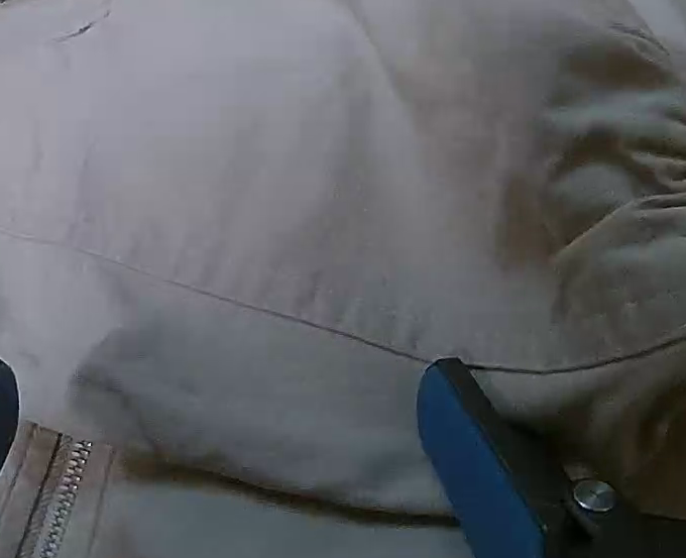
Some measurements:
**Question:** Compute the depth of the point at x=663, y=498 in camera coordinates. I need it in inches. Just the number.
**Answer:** 4

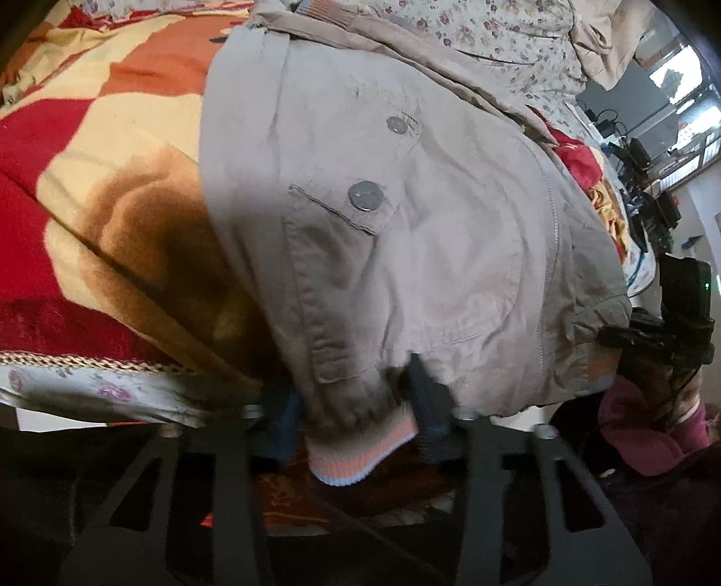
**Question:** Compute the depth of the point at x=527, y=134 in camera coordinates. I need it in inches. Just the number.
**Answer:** 12

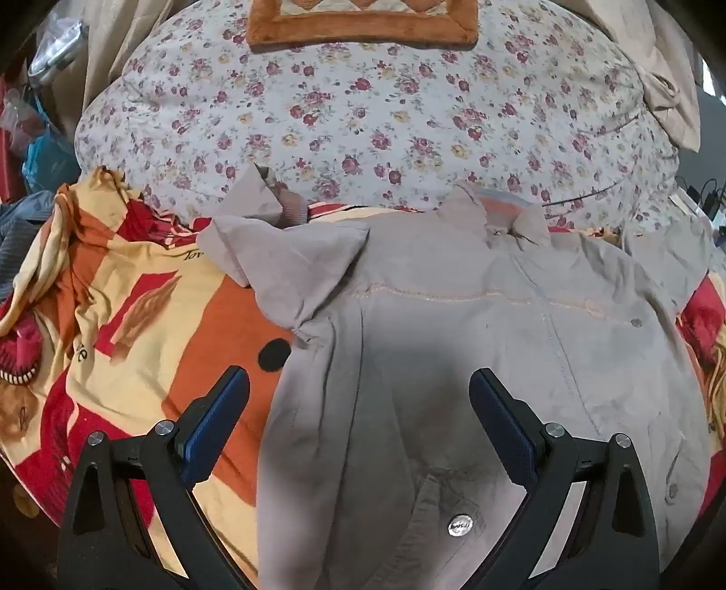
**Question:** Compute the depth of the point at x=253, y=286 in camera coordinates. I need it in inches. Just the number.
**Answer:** 8

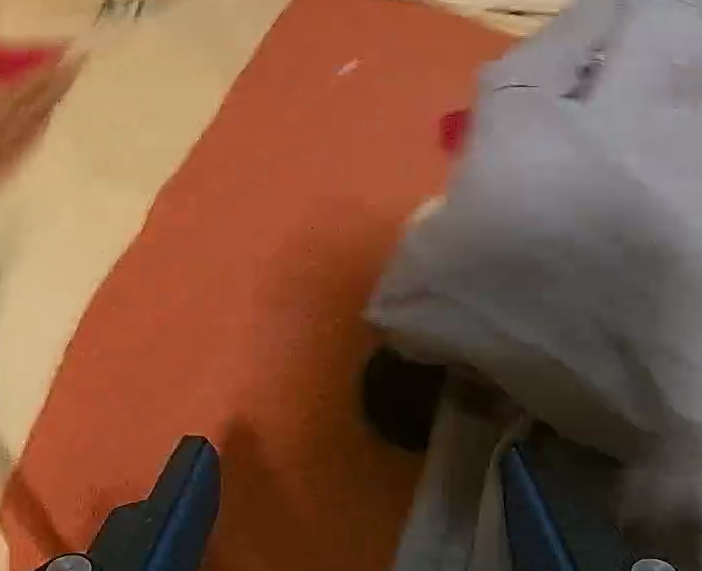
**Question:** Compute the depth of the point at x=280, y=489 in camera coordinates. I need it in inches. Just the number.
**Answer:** 5

